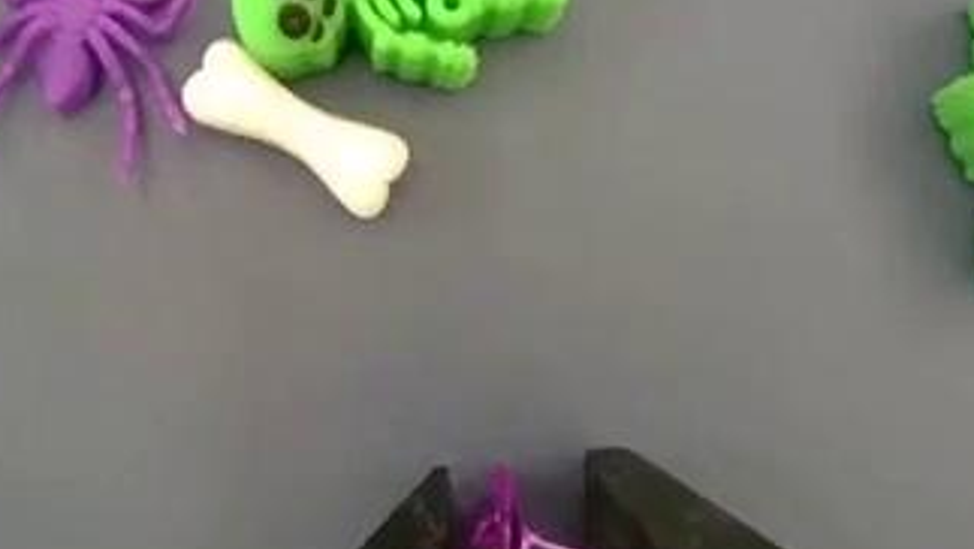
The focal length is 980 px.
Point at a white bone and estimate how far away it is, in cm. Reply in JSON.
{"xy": [239, 101], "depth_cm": 10.3}
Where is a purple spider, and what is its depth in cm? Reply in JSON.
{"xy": [82, 25], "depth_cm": 10.4}
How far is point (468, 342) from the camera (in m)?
0.108
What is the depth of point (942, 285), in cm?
11.0
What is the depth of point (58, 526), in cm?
10.7
